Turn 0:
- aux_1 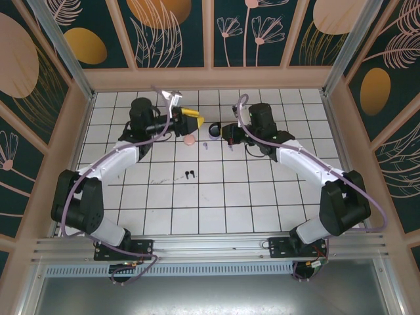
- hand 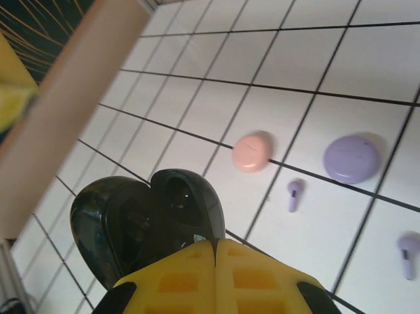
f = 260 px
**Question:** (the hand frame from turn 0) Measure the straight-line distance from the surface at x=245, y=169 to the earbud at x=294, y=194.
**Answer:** Going straight from the surface at x=245, y=169 to the earbud at x=294, y=194 covers 3 inches.

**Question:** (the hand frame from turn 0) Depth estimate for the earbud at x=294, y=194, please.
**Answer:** Looking through the camera, the earbud at x=294, y=194 is about 11 inches away.

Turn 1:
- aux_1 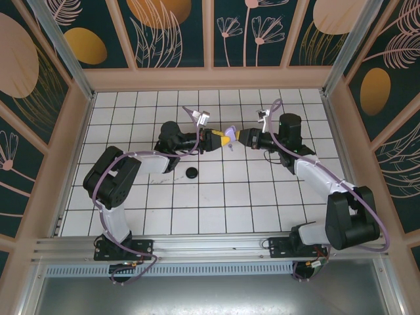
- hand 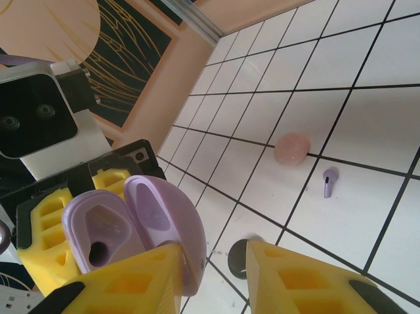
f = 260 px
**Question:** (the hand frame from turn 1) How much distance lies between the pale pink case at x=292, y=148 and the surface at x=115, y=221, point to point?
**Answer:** The direct distance between the pale pink case at x=292, y=148 and the surface at x=115, y=221 works out to 11 inches.

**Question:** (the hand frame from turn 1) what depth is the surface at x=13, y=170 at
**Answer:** The distance from the camera to the surface at x=13, y=170 is 8 inches.

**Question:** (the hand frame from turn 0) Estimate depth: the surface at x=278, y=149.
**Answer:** The surface at x=278, y=149 appears at a camera distance of 12 inches.

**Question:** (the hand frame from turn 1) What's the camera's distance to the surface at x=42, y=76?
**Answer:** The range from the camera to the surface at x=42, y=76 is 5 inches.

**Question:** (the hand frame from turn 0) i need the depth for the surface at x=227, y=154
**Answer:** By my estimate, the surface at x=227, y=154 is 14 inches from the camera.

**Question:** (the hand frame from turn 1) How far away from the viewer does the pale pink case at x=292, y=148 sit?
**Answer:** The z-distance from the camera to the pale pink case at x=292, y=148 is 13 inches.

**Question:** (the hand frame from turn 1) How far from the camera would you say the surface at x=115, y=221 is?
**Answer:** The surface at x=115, y=221 is at a depth of 4 inches.

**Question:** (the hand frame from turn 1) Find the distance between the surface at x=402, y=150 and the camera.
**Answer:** The depth of the surface at x=402, y=150 is 10 inches.

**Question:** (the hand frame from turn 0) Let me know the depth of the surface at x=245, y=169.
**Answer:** From the lens, the surface at x=245, y=169 is about 12 inches away.

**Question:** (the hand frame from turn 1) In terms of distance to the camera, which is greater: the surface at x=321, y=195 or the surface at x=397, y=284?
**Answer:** Of the surface at x=321, y=195 and the surface at x=397, y=284, the one farther from the camera is the surface at x=321, y=195.

